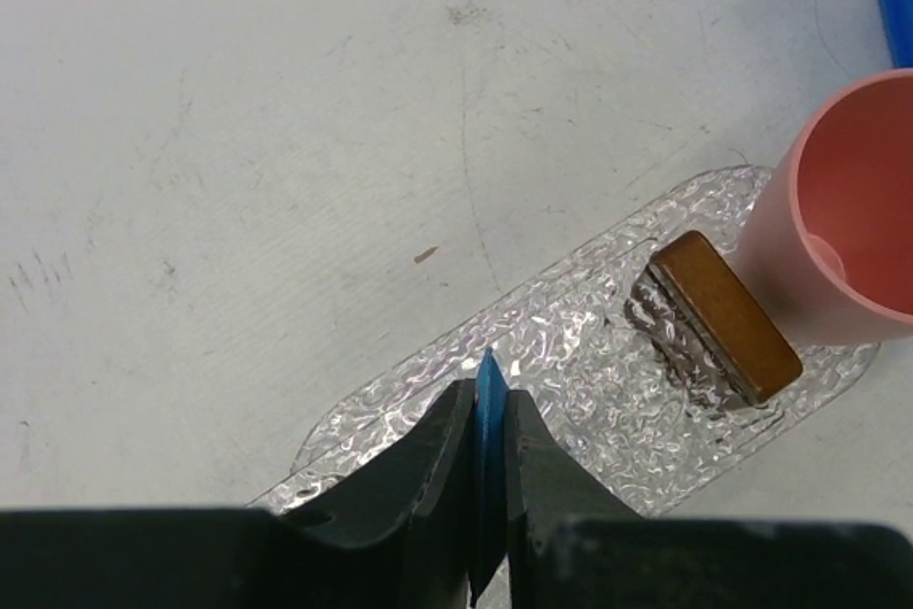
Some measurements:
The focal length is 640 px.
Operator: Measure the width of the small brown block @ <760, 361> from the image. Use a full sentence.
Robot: The width of the small brown block @ <760, 361> is 20 mm.
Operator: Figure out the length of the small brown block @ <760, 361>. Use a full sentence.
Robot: Measured end to end, the small brown block @ <760, 361> is approximately 58 mm.
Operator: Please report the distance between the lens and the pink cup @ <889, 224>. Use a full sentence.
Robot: The range from the camera to the pink cup @ <889, 224> is 245 mm.
